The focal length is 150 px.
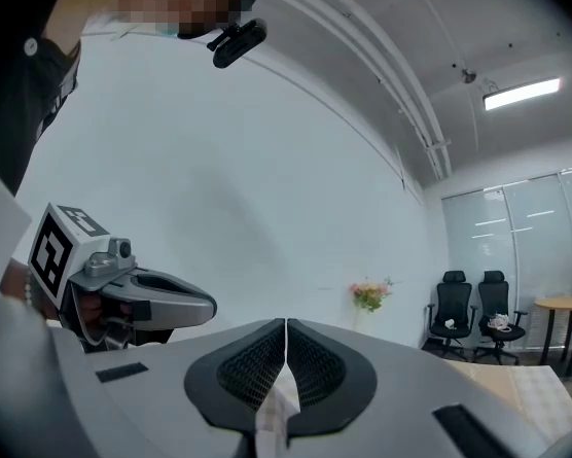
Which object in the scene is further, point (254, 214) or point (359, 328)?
point (359, 328)

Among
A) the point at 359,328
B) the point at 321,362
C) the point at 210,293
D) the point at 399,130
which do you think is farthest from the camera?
the point at 399,130

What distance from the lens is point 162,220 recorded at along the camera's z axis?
330mm

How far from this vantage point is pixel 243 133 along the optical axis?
499 mm

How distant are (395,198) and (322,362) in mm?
1550

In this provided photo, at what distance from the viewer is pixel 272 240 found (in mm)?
493

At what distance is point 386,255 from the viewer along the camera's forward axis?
93.1cm

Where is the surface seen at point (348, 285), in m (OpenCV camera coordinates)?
(0.290, 0.262, 0.662)

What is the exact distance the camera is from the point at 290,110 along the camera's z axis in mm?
660

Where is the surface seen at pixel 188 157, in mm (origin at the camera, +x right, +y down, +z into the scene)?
(-276, -204, 388)

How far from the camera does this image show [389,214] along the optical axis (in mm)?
1070

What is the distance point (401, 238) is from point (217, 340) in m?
1.510

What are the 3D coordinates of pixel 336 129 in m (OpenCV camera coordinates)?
(0.309, -0.627, 0.857)

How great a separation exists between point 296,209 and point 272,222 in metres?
0.120

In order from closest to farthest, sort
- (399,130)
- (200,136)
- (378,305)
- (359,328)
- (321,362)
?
(321,362) < (200,136) < (378,305) < (359,328) < (399,130)

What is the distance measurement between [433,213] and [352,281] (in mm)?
2572

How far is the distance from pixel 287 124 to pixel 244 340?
2.519 ft

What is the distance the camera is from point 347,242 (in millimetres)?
707

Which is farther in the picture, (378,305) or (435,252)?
(435,252)

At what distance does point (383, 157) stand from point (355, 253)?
108.4cm

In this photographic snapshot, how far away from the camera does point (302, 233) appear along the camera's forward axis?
56.8cm

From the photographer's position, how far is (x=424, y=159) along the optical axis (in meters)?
2.147
